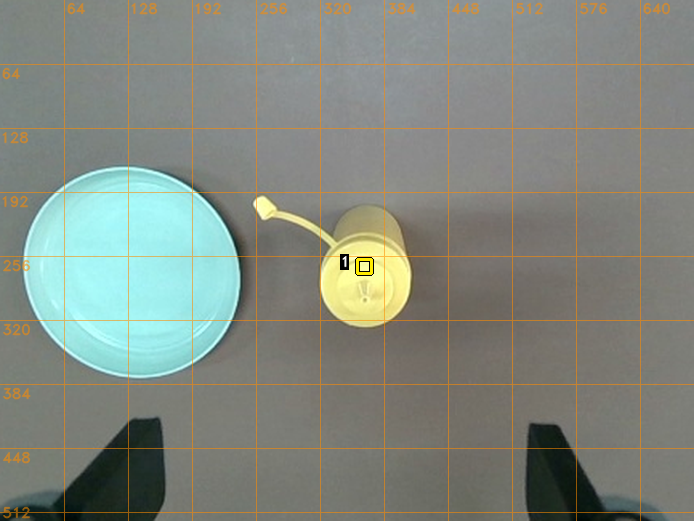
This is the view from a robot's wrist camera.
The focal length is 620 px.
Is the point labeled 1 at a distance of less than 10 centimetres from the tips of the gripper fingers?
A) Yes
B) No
B) No
